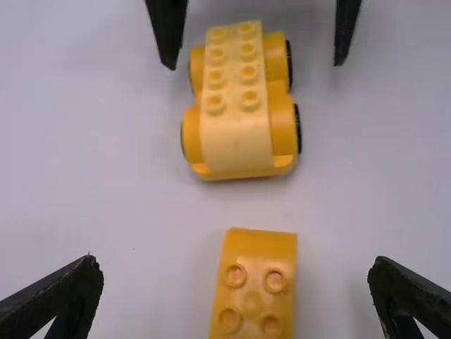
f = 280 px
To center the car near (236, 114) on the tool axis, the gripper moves 2 mm right and 41 mm up.
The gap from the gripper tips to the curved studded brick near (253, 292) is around 18 mm.
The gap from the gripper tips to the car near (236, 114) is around 68 mm.
